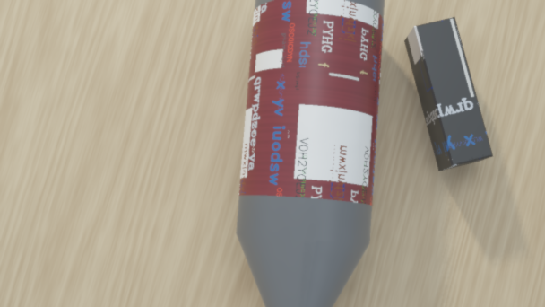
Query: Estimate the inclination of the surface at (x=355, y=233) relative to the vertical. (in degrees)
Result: 45°
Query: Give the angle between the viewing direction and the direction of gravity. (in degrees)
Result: 7°
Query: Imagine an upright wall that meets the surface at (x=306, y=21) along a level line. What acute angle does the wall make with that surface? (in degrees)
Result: 78°
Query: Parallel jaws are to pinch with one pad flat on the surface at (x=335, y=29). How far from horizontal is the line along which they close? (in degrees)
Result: 77°
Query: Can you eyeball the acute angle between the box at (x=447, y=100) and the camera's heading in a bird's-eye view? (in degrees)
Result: 10°
